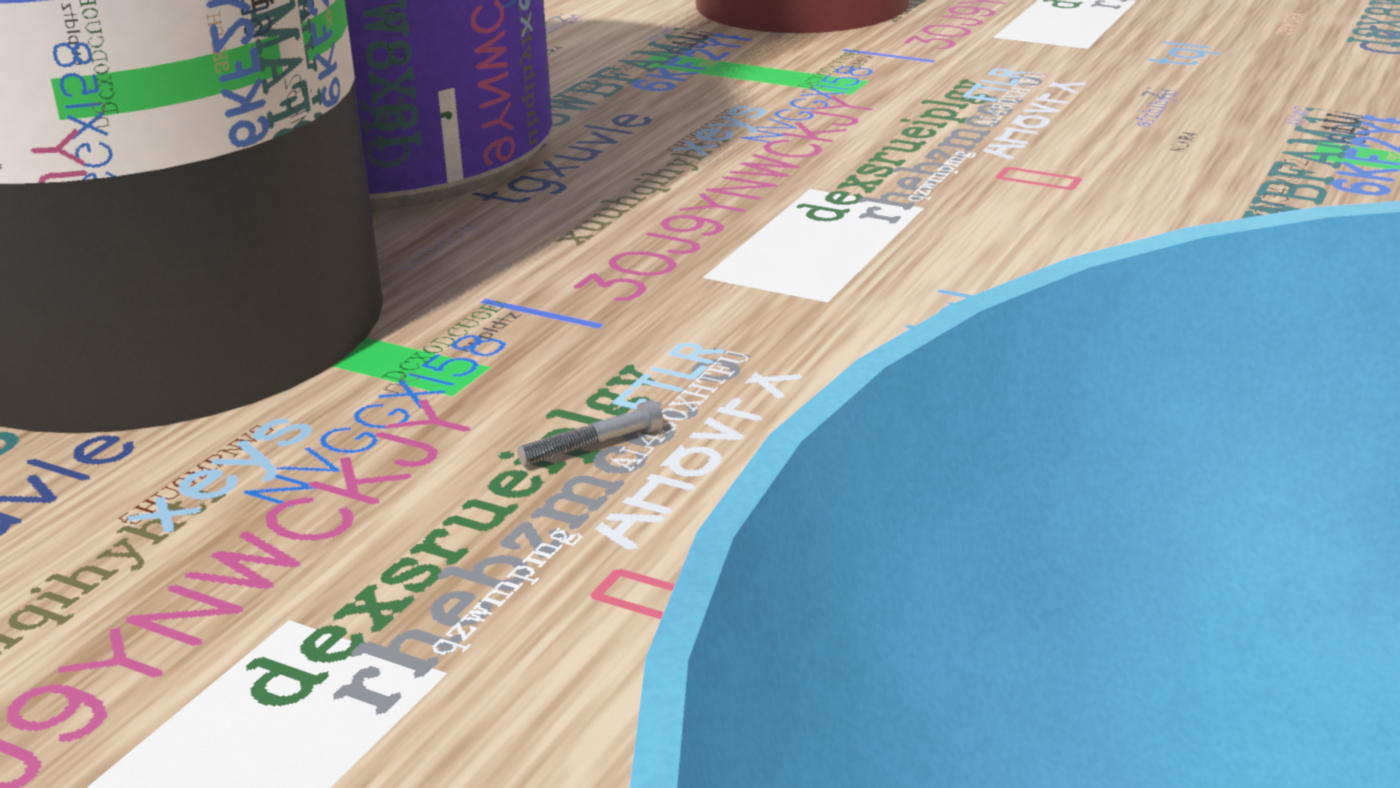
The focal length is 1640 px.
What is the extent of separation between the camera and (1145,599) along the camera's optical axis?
167 millimetres

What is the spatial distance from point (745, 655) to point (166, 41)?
0.14m

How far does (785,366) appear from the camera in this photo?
26.0cm

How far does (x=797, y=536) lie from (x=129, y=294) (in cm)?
13.8

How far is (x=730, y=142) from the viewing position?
34.9cm

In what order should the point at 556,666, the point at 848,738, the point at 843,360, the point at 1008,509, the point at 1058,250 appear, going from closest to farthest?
the point at 848,738
the point at 1008,509
the point at 556,666
the point at 843,360
the point at 1058,250

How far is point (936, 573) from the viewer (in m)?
0.15

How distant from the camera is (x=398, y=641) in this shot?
0.20 metres

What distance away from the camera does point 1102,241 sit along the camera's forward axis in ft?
0.98

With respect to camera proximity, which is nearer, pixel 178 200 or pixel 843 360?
pixel 178 200

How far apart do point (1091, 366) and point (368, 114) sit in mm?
179

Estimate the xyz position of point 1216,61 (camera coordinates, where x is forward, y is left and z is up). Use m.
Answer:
(0.389, -0.122, 0.079)

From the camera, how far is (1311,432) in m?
0.18

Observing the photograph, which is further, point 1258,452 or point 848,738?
point 1258,452

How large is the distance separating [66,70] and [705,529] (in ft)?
0.45

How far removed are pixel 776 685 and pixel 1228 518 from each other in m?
0.07

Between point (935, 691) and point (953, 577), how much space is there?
0.01 m

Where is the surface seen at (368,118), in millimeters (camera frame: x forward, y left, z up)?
(308, 62, 52)

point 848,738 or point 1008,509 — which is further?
point 1008,509

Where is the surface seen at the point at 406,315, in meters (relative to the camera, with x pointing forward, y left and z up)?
(0.279, 0.050, 0.013)

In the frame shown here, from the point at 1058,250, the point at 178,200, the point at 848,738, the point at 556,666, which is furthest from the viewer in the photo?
the point at 1058,250

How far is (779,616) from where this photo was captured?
0.431 feet

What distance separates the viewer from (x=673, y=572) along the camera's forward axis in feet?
0.69
